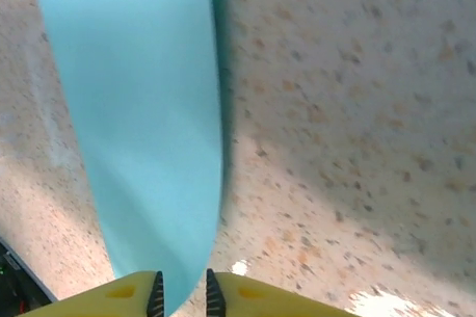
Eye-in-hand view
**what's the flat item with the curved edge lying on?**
It's lying on a speckled, stone-look surface.

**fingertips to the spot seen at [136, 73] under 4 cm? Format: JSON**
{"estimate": false}

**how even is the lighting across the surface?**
Uneven, with shadow and bright glare patches.

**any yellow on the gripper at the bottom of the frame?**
Yes, both fingers have yellow on them.

